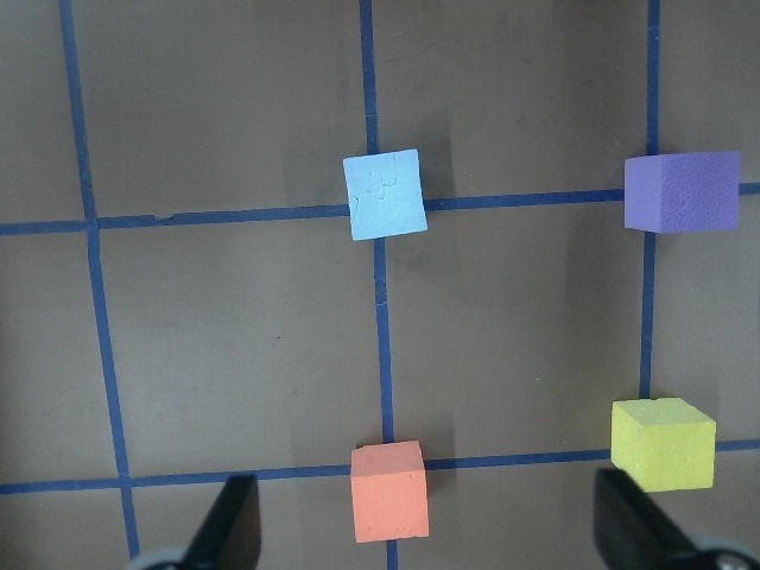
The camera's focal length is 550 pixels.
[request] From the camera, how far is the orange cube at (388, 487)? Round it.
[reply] Roughly 45 centimeters from the viewpoint.
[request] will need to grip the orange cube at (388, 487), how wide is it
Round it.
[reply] Looks like 6 centimeters.
